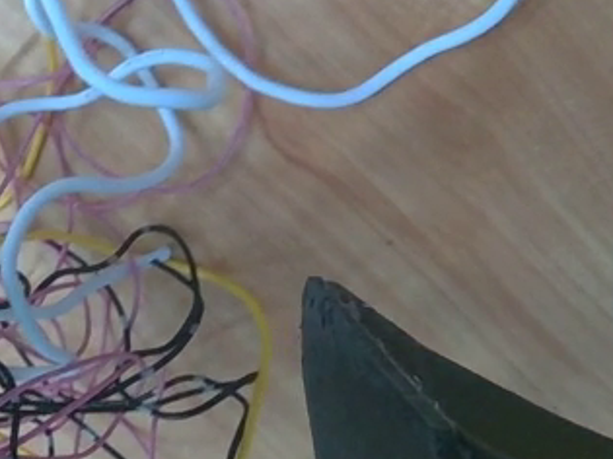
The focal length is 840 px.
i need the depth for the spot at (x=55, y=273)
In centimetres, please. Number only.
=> 19.1
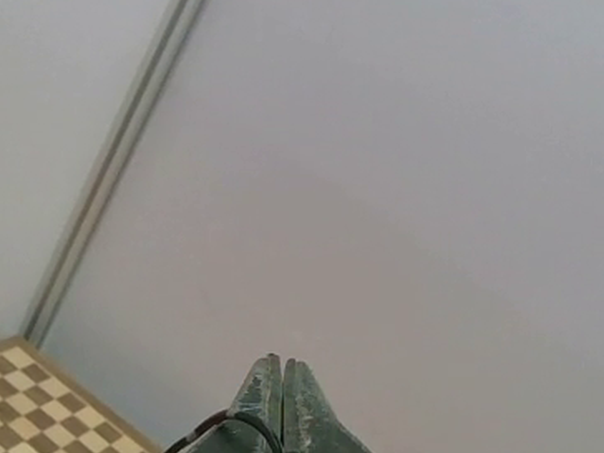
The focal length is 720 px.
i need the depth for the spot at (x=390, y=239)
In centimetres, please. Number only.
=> 84.3
